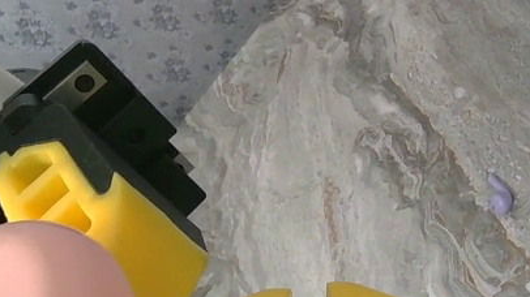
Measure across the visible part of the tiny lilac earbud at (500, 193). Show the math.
Physical size ≈ 2.8 cm
Opposite edges: (499, 177), (503, 214)
Apparent size = sqrt((503 - 499)^2 + (214 - 177)^2) = 37 px
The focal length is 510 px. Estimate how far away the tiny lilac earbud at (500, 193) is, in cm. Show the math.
Distance from the camera = focal length * physical size / apparent size = 510 * 2.8 / 37 = 38.6 cm
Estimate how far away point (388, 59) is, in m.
0.528
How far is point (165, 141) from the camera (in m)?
0.174
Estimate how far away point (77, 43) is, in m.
0.164
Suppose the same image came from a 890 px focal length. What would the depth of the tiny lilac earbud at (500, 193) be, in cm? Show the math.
Distance from the camera = focal length * physical size / apparent size = 890 * 2.8 / 37 = 67.4 cm
